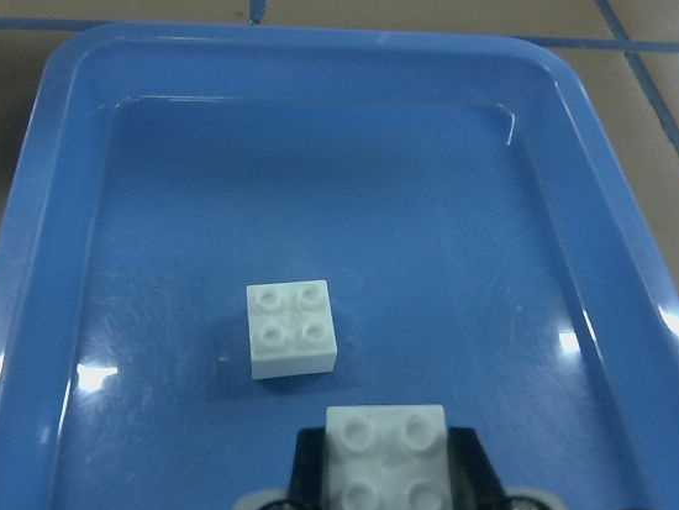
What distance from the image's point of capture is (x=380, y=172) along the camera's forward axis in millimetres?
293

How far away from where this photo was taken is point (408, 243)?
0.887 ft

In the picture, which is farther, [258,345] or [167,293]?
[167,293]

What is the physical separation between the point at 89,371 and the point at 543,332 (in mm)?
190

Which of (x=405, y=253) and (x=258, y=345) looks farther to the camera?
(x=405, y=253)

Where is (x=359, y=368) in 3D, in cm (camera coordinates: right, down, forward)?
(0.8, 4.7, 23.4)

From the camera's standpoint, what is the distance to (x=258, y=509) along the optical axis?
0.362ft

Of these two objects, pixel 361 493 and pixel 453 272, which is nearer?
pixel 361 493

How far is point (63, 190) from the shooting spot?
0.805 feet

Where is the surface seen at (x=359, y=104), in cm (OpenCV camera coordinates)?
(1.1, -8.4, 31.8)

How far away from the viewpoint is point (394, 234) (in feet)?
0.895

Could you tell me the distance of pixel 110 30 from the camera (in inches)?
11.22

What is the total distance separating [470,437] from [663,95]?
1.006 feet

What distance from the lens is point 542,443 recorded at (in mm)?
224

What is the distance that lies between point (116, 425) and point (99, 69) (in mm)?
174

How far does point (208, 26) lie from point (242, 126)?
0.173ft

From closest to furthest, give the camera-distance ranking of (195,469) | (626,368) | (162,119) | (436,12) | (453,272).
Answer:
(195,469) < (626,368) < (453,272) < (162,119) < (436,12)

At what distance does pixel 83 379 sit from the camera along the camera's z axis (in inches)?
8.71

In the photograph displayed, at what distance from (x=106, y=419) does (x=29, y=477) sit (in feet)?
0.099

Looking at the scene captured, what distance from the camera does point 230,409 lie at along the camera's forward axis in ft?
0.722

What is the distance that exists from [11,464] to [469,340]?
0.177 meters

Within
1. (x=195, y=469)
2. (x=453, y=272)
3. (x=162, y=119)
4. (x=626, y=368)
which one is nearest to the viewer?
(x=195, y=469)

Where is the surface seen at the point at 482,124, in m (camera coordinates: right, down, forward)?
(0.080, -0.074, 0.319)
